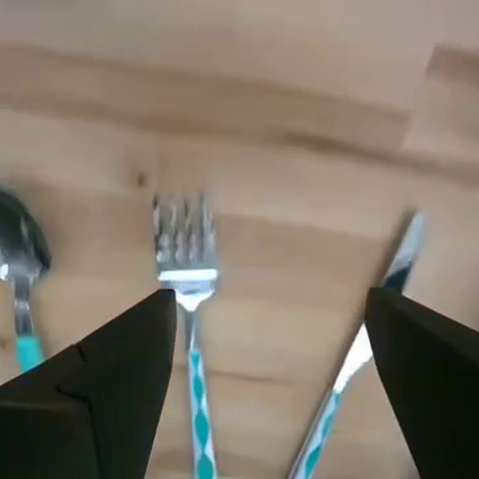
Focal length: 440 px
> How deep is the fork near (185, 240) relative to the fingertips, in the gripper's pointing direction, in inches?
About 3.8 in.
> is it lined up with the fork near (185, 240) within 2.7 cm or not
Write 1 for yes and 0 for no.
0
